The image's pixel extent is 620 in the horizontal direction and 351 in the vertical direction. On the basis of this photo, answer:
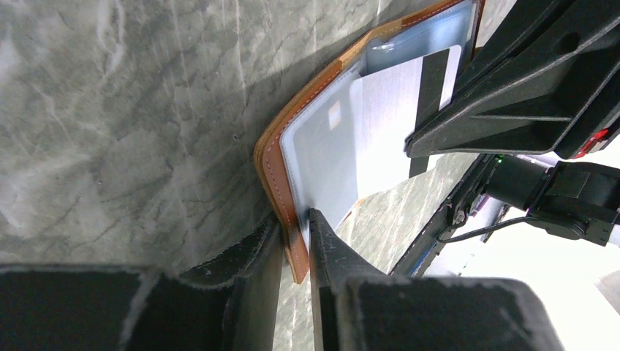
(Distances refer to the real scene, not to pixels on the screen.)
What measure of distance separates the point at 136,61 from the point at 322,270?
7.2cm

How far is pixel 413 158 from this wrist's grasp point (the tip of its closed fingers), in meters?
0.082

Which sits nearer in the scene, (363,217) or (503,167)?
(363,217)

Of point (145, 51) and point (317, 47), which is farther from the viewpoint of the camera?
point (317, 47)

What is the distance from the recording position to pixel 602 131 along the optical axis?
15.8 cm

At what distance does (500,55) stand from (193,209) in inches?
6.14

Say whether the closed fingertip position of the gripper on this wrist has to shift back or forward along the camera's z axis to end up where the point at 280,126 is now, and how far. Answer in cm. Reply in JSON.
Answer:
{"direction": "back", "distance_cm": 3.3}

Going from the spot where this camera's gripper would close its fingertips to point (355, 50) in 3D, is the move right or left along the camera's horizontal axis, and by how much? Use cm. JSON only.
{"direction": "right", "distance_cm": 2.6}

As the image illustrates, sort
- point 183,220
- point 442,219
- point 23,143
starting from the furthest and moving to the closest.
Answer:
1. point 442,219
2. point 183,220
3. point 23,143

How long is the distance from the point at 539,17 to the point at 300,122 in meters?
0.122

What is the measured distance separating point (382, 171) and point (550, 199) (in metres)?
0.305

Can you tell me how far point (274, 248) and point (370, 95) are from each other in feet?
0.267

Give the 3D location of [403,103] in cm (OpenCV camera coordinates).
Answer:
(4.6, -3.7, 15.5)

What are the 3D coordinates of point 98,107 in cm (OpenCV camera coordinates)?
(-5.4, -1.8, 8.0)

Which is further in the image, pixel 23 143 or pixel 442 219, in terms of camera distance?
pixel 442 219

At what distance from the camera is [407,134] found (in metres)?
0.171

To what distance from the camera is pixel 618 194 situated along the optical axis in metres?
0.333

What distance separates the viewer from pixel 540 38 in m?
0.139

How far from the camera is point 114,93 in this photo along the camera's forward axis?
0.081 m

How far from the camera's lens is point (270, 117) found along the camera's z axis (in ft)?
0.402

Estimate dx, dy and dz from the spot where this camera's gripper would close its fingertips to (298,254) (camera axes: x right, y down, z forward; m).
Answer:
(0.001, 0.020, 0.006)

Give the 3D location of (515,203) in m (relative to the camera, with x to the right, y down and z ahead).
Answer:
(0.269, 0.034, 0.408)

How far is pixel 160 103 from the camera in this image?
0.090m

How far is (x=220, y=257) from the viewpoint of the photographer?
0.289ft

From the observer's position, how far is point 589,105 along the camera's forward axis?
153 mm

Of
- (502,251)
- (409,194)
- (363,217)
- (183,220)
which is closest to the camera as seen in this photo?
(183,220)

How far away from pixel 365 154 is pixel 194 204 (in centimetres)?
9.2
